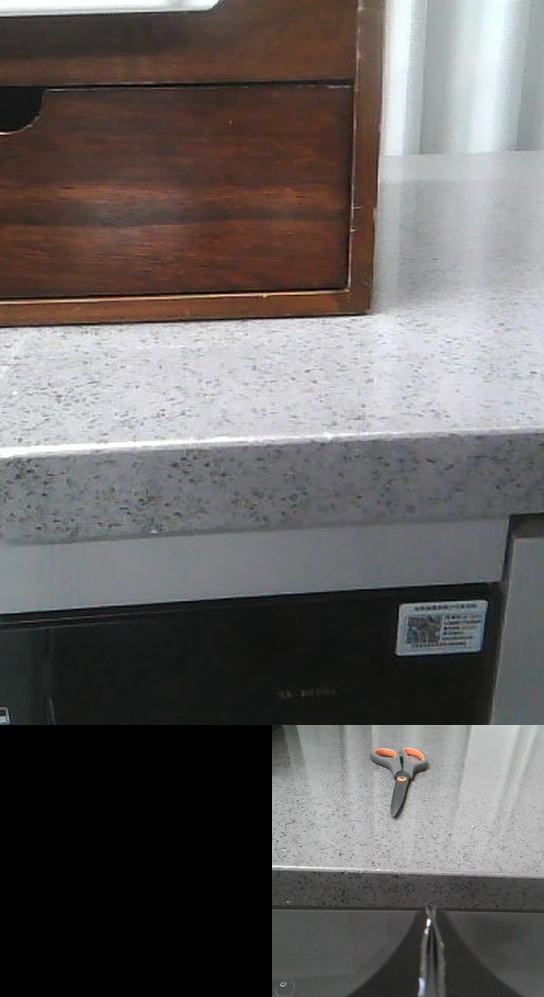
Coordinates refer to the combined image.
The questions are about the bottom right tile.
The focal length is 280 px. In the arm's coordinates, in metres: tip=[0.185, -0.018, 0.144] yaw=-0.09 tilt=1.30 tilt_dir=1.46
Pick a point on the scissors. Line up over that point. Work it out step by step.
Scissors: pixel (399, 771)
Spot straight below the gripper: (429, 983)
Gap right in the image ≈ -0.034 m
Gap up in the image ≈ 0.266 m
Image right, in the arm's axes = (cos(yaw), sin(yaw)) = (cos(-0.09), sin(-0.09)) = (0.996, -0.090)
Image up, in the arm's axes = (-sin(yaw), cos(yaw)) = (0.090, 0.996)
Move = gap right × image right + gap up × image up = -0.034 × (0.996, -0.090) + 0.266 × (0.090, 0.996) = (-0.010, 0.268) m
New position = tip + move = (0.185, -0.018) + (-0.010, 0.268) = (0.175, 0.250) m
Distance to move = √((-0.010)² + 0.268²) = 0.268 m
Lined up to begin with (within 0.02 m)? 0.268 ≥ 0.02, so no
